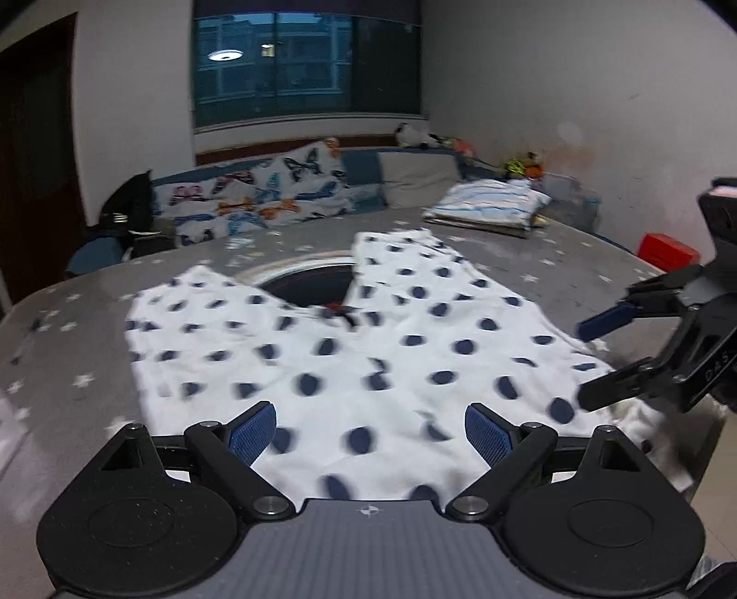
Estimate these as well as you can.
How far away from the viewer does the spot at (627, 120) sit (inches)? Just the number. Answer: 46.8
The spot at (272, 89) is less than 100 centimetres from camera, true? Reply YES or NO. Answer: NO
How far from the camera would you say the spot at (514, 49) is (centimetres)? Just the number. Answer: 160.5
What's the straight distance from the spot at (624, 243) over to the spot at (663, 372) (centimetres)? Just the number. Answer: 190.0
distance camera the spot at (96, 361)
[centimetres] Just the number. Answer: 27.3
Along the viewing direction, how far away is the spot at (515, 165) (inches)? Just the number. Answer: 76.2
